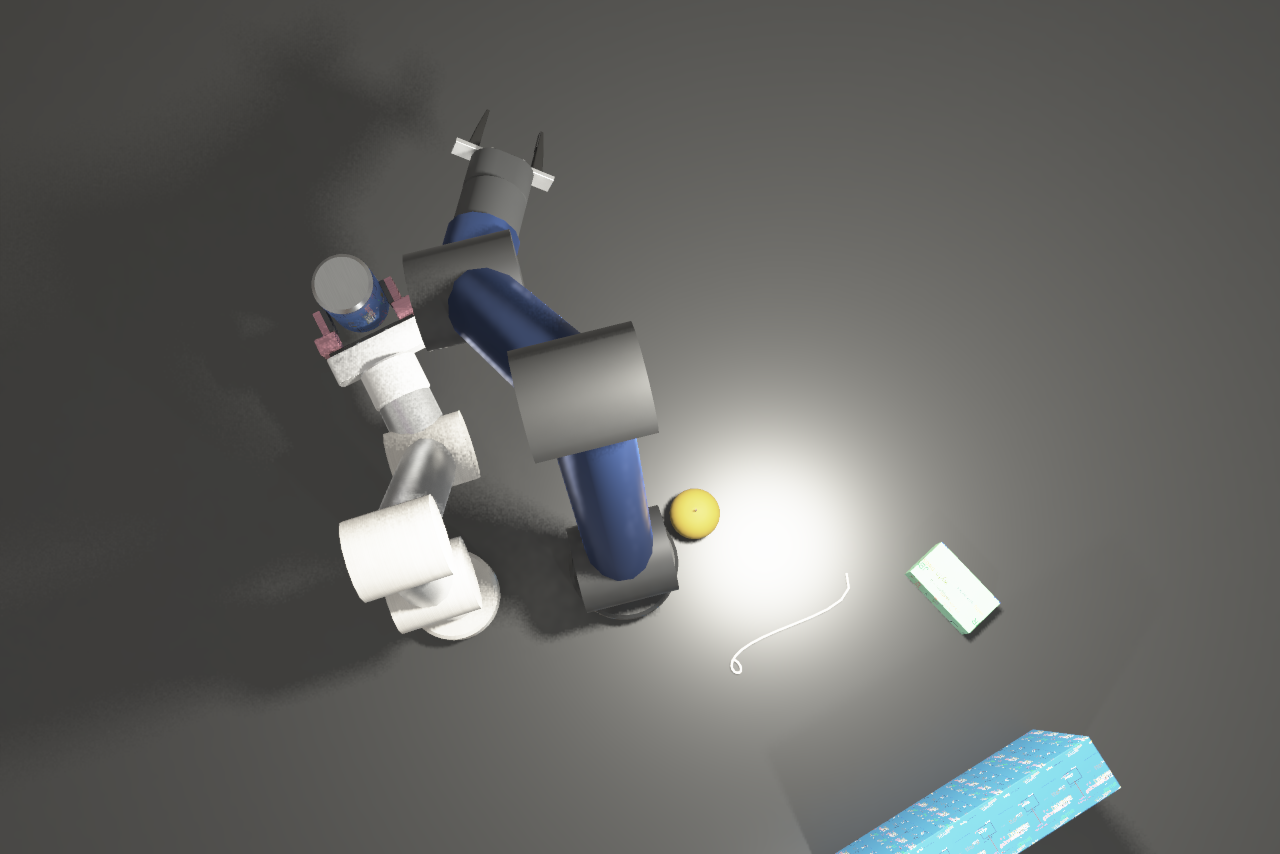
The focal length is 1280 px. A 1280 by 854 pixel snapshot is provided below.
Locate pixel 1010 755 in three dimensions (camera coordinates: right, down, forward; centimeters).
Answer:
(41.2, 36.6, 142.9)

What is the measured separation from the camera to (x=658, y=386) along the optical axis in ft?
5.169

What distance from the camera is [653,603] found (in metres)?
1.489

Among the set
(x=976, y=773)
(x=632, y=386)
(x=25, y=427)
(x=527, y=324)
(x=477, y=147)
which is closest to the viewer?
(x=632, y=386)

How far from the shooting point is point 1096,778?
1.296 metres

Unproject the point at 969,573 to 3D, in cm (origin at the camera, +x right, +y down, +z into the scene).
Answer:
(38.3, 17.0, 149.3)

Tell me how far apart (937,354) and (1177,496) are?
0.332 meters

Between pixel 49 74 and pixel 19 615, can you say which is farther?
pixel 49 74

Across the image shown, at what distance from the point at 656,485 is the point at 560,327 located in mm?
487

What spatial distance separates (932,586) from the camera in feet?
4.890

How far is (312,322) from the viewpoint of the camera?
159.3 centimetres

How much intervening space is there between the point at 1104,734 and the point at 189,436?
114.5 centimetres

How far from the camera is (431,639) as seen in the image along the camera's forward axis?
151.7 centimetres

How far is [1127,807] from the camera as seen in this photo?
1476 mm

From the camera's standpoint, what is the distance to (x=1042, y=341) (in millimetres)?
1584

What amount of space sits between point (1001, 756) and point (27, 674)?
113.4cm
